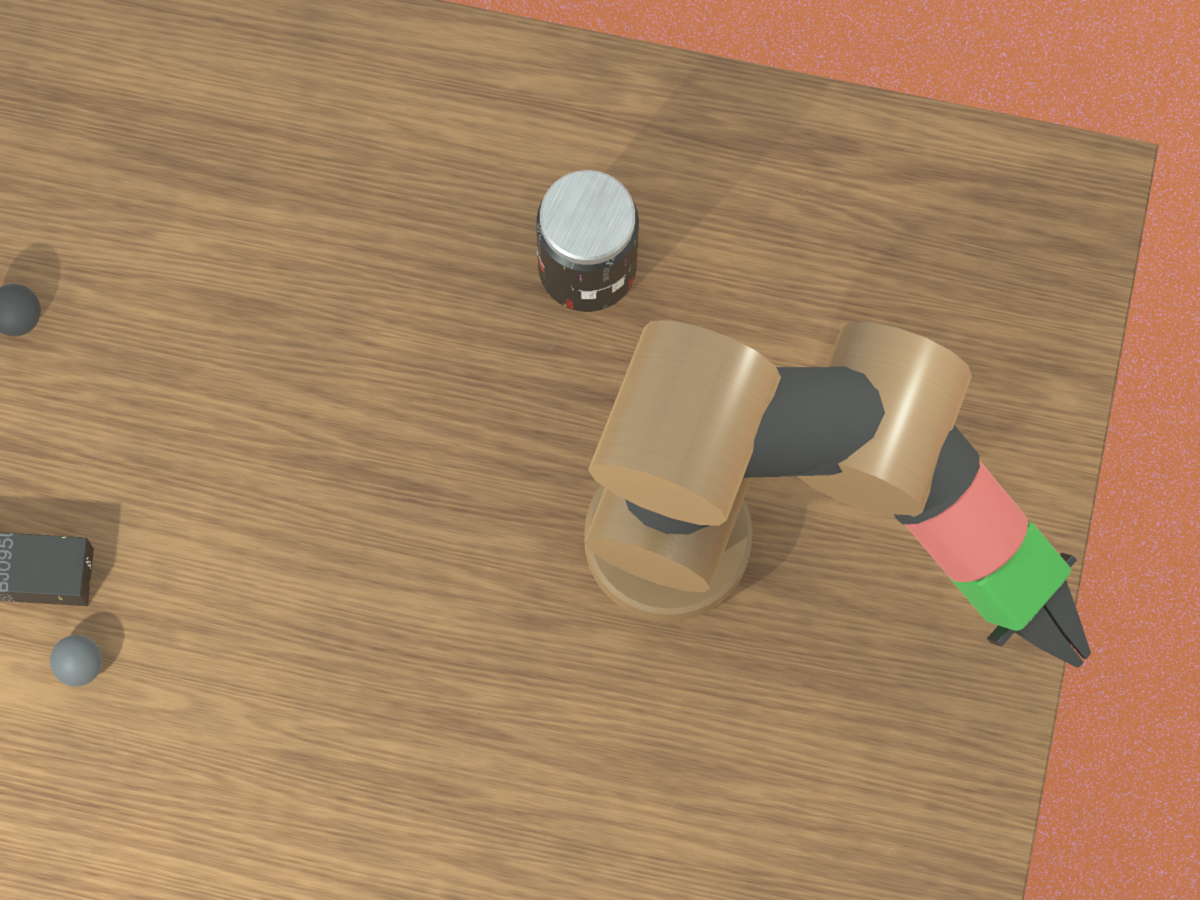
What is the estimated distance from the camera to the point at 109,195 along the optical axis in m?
2.644

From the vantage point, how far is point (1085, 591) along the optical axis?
3.496 metres

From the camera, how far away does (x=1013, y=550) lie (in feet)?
7.728

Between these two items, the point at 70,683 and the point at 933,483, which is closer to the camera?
the point at 933,483

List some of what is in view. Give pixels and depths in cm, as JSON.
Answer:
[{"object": "jar", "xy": [587, 241], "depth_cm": 249.7}]

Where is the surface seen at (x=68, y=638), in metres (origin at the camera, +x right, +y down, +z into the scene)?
(-0.415, 0.147, 2.515)

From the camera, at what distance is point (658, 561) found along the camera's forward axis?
239.9cm

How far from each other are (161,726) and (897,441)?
64.8 centimetres

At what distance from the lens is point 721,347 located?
2187 millimetres

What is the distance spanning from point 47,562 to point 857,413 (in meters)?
0.674

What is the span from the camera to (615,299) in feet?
8.546

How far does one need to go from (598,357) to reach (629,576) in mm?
194

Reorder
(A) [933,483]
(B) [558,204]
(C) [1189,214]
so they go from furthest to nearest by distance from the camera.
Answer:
(C) [1189,214]
(B) [558,204]
(A) [933,483]

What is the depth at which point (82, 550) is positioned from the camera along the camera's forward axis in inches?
99.46

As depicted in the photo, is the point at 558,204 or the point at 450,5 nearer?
the point at 558,204

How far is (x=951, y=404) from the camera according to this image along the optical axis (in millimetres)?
2314

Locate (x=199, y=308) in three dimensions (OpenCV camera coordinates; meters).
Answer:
(-0.326, -0.115, 2.619)

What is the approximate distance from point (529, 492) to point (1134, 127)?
130.4 centimetres
